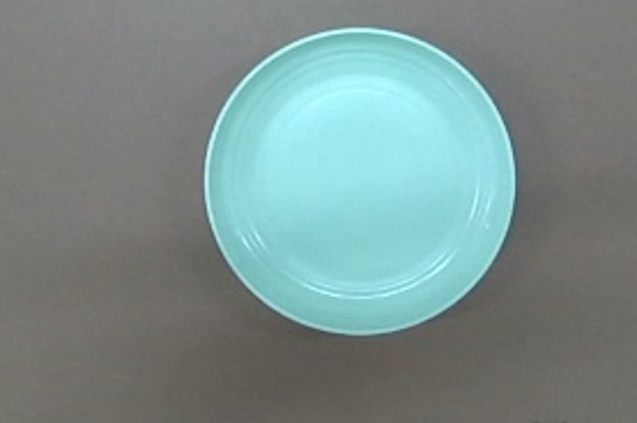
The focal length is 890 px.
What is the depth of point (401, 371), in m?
0.604
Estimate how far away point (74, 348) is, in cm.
60.6
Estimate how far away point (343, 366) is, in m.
0.604
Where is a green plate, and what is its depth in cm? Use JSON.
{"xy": [359, 171], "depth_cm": 58.9}
